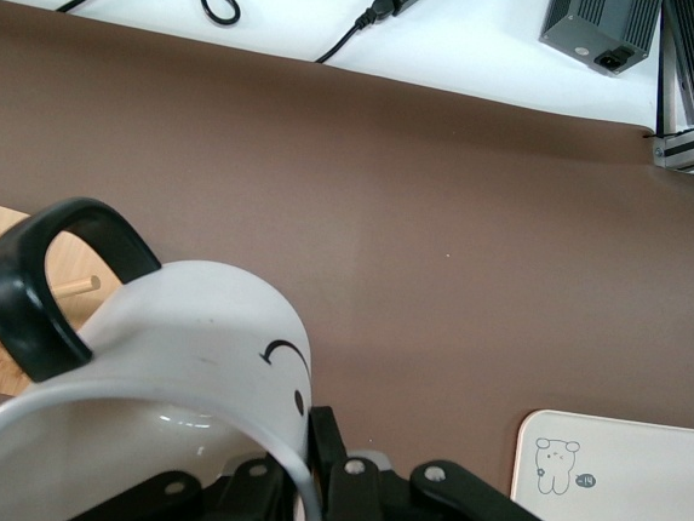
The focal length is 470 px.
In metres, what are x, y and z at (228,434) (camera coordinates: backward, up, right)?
(-0.194, -0.072, -0.049)

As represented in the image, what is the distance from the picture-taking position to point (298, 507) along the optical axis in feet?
0.428

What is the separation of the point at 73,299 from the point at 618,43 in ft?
2.220

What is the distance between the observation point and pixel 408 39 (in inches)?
21.97

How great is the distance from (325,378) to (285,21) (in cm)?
39.8

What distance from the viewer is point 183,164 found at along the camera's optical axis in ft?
1.566

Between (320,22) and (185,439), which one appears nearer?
(185,439)

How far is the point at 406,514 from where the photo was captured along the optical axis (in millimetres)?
106

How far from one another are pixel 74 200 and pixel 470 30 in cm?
57.8

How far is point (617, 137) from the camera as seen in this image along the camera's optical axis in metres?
0.611

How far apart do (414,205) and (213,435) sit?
0.390 meters

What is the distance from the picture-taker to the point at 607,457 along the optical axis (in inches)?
22.44

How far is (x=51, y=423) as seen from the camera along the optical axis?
14.2 centimetres

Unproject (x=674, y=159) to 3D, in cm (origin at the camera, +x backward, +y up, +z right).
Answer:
(-61.6, 13.3, 43.0)

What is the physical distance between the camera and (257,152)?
0.496 meters

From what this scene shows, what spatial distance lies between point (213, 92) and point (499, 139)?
1.104ft

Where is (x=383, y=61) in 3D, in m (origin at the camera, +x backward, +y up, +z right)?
(-0.548, 0.234, 0.043)

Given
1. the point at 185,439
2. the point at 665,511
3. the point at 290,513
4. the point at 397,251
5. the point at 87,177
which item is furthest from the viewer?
the point at 665,511

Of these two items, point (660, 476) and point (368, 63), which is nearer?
point (368, 63)

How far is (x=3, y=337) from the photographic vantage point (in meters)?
0.095

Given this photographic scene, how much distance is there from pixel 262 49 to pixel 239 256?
9.15 inches

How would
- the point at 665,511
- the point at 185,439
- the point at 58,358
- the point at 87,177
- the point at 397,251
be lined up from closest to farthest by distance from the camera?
the point at 58,358 → the point at 185,439 → the point at 87,177 → the point at 397,251 → the point at 665,511
